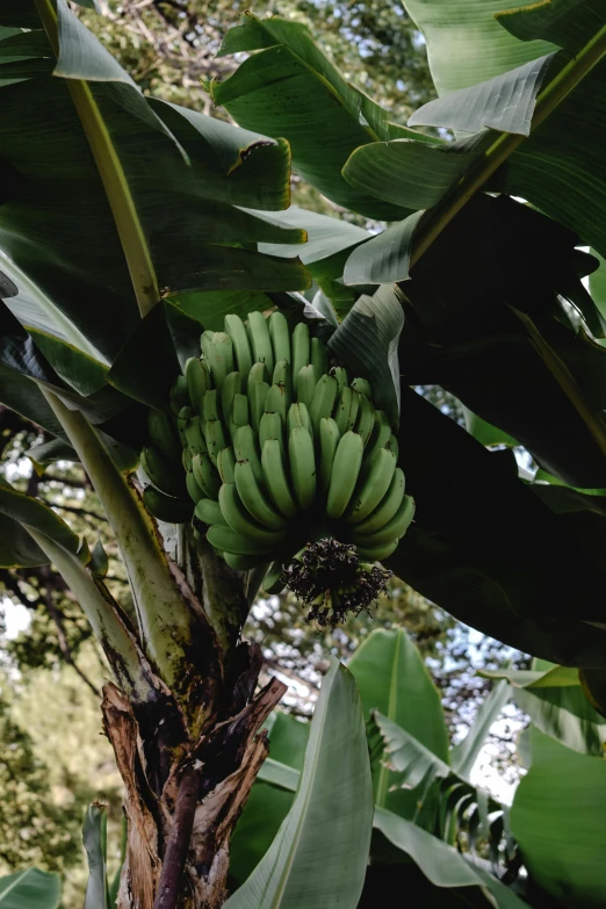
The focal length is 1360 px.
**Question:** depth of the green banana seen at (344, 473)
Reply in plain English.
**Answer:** The camera is separated from the green banana seen at (344, 473) by 2134 mm.

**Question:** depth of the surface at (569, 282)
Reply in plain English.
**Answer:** The camera is separated from the surface at (569, 282) by 2591 mm.

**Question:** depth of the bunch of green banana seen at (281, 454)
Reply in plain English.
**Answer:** The camera is separated from the bunch of green banana seen at (281, 454) by 2143 mm.

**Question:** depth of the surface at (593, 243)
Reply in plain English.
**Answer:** The camera is separated from the surface at (593, 243) by 2526 mm.

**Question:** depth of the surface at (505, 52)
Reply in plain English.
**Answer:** The camera is separated from the surface at (505, 52) by 2438 mm.

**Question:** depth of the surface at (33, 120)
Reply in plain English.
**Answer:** The camera is separated from the surface at (33, 120) by 2287 mm.

